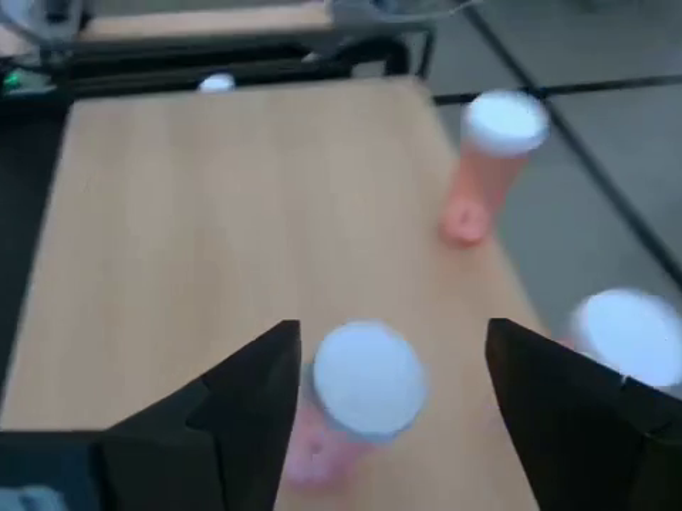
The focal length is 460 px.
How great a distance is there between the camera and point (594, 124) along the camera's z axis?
1908 mm

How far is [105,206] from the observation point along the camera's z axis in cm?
20.9

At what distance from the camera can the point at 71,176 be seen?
8.64 inches

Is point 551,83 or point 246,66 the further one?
point 551,83

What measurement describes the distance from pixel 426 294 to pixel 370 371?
9.0 cm

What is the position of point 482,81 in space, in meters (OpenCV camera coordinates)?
(0.638, -0.784, 2.057)

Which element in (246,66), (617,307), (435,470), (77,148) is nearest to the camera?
(617,307)

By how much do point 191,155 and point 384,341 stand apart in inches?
6.53

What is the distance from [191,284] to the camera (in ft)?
0.611

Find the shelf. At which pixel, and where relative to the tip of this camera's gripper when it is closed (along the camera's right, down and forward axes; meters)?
(206, 226), offset (-0.072, -0.032, 0.096)

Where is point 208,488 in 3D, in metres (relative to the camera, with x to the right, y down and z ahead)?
(-0.016, 0.028, 0.055)

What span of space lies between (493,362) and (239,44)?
0.523m

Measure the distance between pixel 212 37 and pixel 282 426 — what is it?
55.4 centimetres

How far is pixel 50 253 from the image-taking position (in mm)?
193

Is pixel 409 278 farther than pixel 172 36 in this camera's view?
No

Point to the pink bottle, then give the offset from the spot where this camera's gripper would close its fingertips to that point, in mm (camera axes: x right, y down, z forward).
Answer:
[361, 398], offset (-8, 12, -9)

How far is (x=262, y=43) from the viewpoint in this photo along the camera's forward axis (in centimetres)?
52.9

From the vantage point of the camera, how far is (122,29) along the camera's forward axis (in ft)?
1.861

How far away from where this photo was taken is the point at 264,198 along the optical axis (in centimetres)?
21.6
